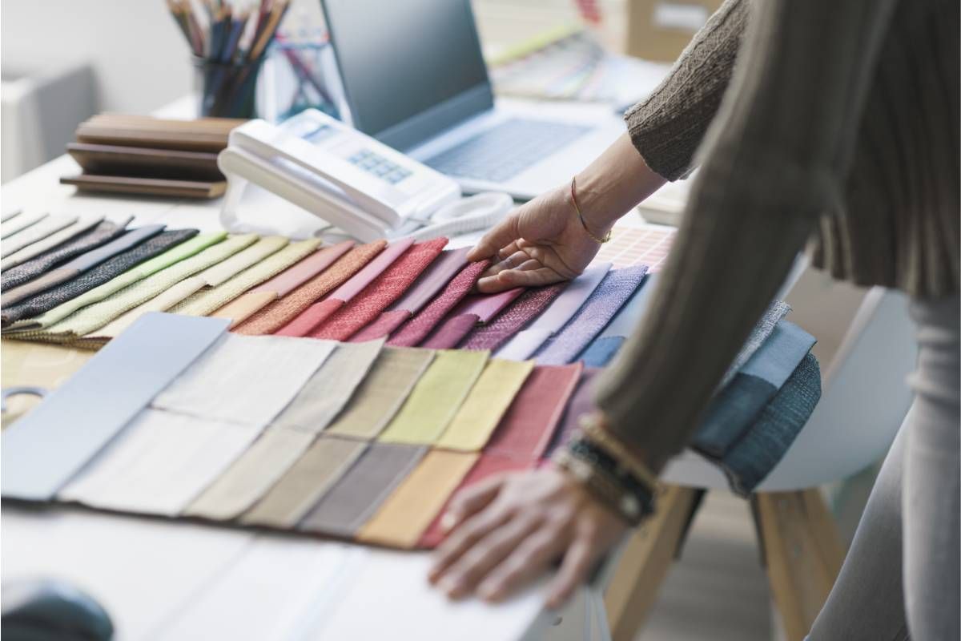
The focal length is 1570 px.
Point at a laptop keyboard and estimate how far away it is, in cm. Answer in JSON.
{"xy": [505, 149], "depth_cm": 165.7}
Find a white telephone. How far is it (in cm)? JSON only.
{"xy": [347, 179], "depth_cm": 137.1}
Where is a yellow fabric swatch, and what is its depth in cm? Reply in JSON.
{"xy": [417, 500], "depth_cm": 96.8}
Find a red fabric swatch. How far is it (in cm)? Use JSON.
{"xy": [379, 292], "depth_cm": 120.9}
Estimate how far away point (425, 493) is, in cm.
97.2
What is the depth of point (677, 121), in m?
1.193
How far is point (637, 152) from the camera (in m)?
1.237
